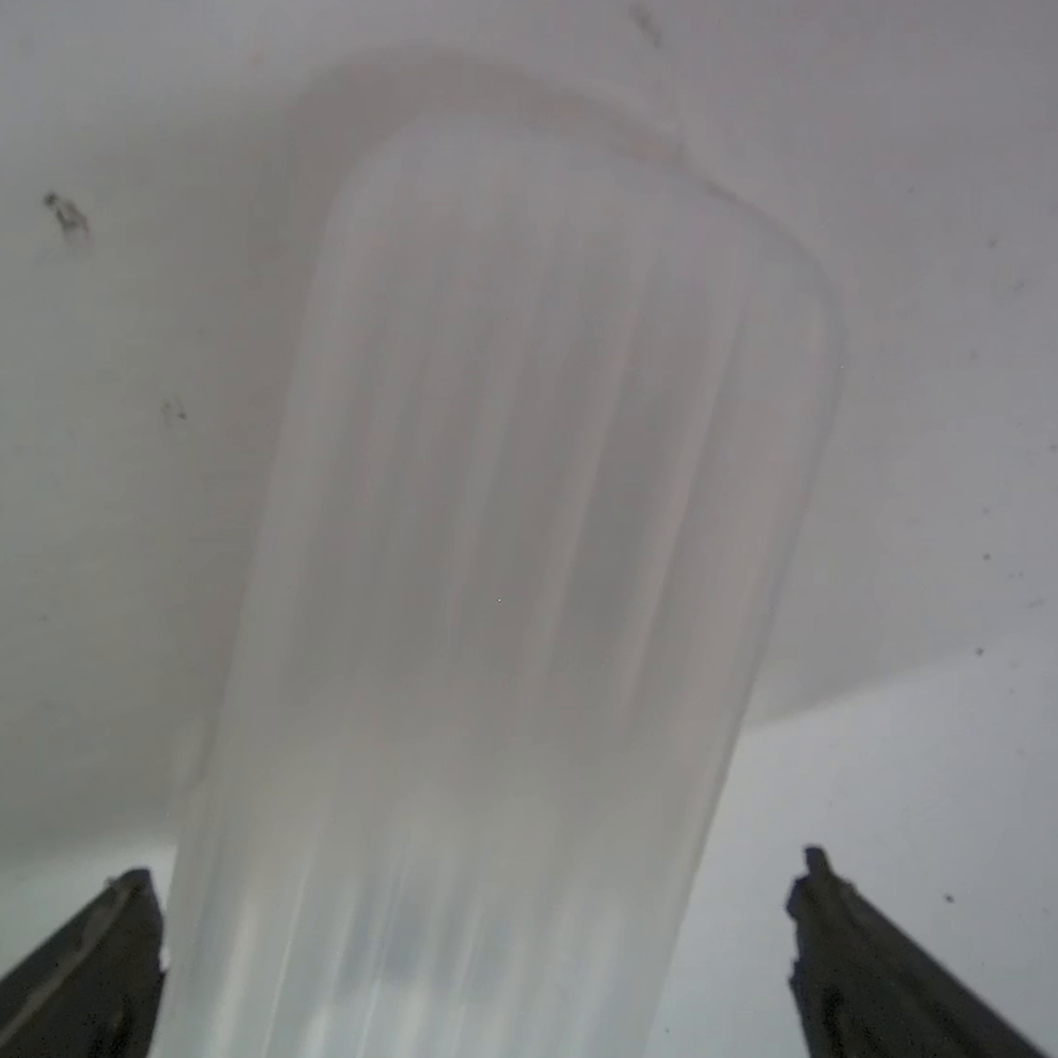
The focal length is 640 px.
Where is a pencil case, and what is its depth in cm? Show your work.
Position in the image: (499, 567)
Opposite edges: (247, 586), (751, 678)
Size in the image = sqrt((751 - 247)^2 + (678 - 586)^2) = 512 px
Real size: about 8.9 cm
Distance from the camera = focal length * real size / size in the image = 640 * 8.9 / 512 = 11.1 cm
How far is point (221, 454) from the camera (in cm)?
9.8
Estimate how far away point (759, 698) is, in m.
0.117
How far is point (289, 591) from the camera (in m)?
0.102
